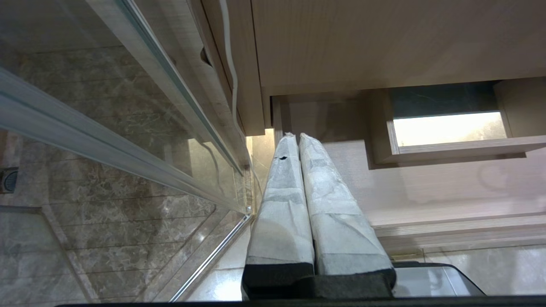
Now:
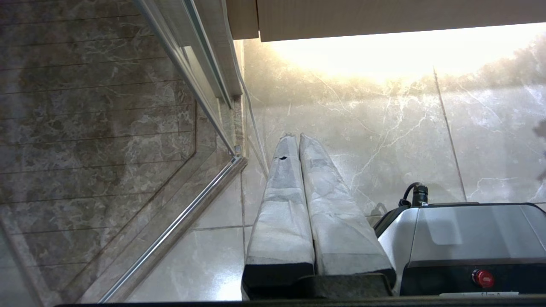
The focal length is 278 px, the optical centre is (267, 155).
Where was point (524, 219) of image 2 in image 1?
[443, 278]
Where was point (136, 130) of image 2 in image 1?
[169, 191]
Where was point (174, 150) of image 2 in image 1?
[199, 207]
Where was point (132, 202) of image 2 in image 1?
[168, 249]
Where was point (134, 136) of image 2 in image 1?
[167, 196]
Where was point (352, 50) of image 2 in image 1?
hidden
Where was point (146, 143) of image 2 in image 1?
[177, 202]
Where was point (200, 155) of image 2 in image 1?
[218, 211]
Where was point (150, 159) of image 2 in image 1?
[180, 214]
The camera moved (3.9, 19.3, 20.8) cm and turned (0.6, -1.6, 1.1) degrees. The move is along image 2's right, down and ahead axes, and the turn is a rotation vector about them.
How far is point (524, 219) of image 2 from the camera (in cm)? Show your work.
Match in image 1: (443, 278)
Lens distortion: too large to triangulate
Estimated depth ~ 42.7 cm
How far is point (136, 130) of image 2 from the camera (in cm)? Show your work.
Match in image 1: (169, 191)
Lens distortion: small
Corrected for the turn = (169, 191) rotated by (-0.6, 1.6, -1.1) degrees = (178, 195)
Shift in y = 195 - 130 = 65 px
Pixels from centre = 195 - 155 = 40 px
Depth = (focal length * move down - pixels from centre * move ahead) / shift = (278 * 19.3 - 40 * 20.8) / 65 = (5365.4 - 832) / 65 = 4533.4 / 65 = 69.7 cm
